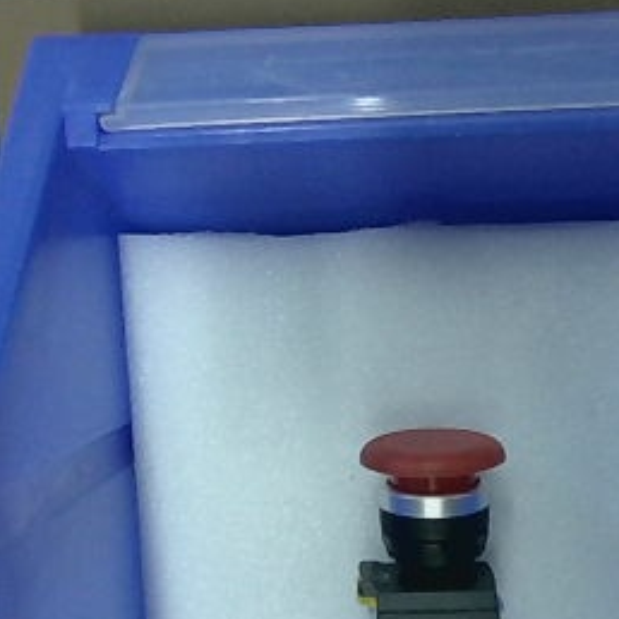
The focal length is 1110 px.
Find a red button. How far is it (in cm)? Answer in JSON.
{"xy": [430, 464], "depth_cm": 28.2}
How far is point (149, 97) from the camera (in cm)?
27.3
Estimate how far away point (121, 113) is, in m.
0.270
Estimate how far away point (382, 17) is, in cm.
33.0
